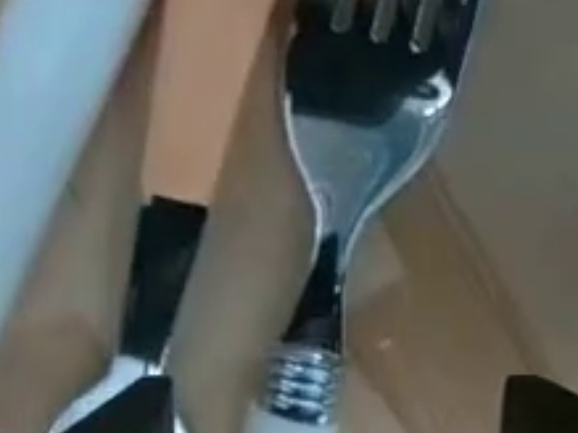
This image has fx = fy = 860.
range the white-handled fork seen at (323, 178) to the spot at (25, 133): 4.1 cm
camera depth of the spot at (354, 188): 12.0 cm
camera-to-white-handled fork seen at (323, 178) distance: 12.0 cm
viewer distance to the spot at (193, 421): 12.5 cm
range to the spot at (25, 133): 11.6 cm
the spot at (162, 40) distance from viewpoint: 11.3 cm
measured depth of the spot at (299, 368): 12.1 cm
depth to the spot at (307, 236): 12.2 cm
